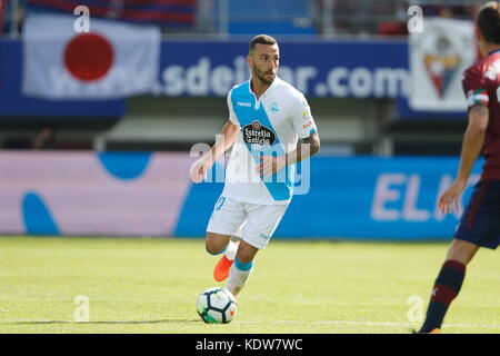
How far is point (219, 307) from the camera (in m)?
15.500
